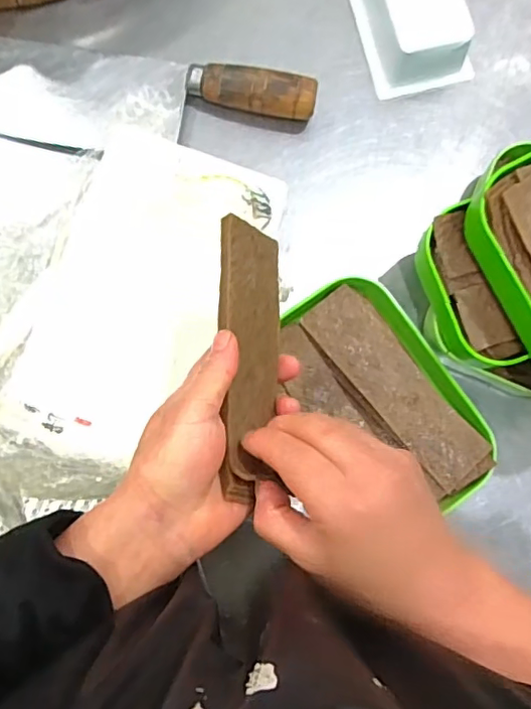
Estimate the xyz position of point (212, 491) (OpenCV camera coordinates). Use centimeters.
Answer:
(-2.7, 7.1, 28.6)

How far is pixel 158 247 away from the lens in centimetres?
44.9

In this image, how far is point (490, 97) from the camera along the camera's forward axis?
0.509 m

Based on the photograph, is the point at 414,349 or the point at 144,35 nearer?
the point at 414,349

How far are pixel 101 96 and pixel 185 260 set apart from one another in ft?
0.507

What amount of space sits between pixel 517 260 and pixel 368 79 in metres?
0.225

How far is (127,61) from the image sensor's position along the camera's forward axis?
1.616ft

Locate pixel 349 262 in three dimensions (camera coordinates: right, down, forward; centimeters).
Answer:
(6.9, -7.4, 47.8)

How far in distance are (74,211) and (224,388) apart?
0.788 ft

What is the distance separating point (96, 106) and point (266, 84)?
0.452 ft

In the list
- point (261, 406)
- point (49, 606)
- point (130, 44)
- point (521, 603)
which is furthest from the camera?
point (130, 44)

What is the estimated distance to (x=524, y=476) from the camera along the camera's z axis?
0.460m

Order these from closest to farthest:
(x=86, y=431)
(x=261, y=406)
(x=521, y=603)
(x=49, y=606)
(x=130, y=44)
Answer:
(x=49, y=606) → (x=521, y=603) → (x=261, y=406) → (x=86, y=431) → (x=130, y=44)

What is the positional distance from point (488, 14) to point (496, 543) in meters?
0.454

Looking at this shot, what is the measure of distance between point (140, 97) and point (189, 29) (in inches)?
3.30

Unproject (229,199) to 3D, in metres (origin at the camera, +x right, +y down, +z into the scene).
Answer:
(-0.029, -0.121, 0.460)

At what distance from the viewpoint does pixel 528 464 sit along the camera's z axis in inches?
18.21

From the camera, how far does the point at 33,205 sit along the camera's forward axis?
17.92 inches

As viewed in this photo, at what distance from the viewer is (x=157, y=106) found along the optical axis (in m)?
0.476

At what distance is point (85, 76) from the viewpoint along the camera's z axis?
0.486 meters

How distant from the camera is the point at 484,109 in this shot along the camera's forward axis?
0.505m

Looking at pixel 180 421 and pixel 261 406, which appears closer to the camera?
pixel 180 421

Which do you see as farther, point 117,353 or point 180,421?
point 117,353
